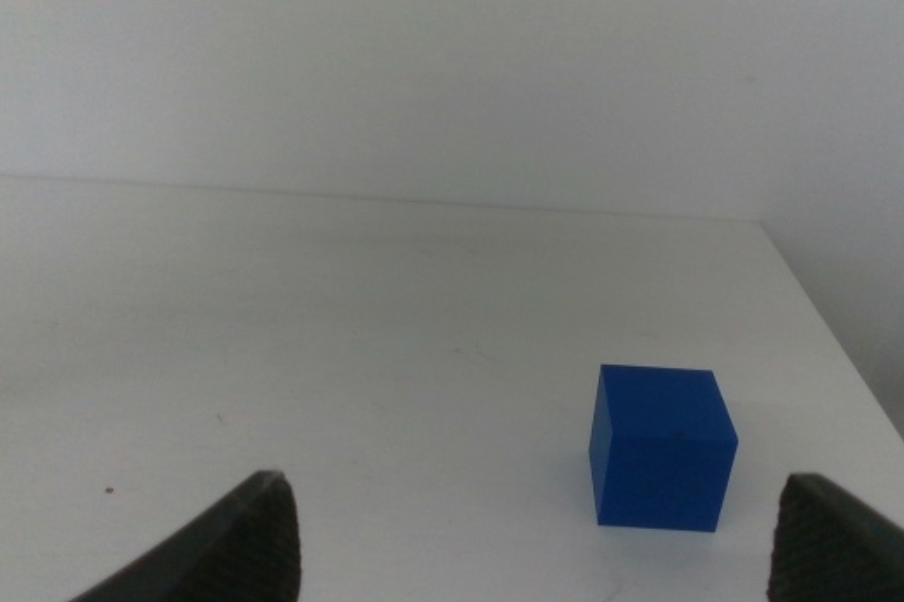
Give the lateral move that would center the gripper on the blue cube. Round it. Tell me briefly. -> Roughly 6 cm to the right.
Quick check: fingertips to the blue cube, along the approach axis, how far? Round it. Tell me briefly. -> Around 18 cm forward.
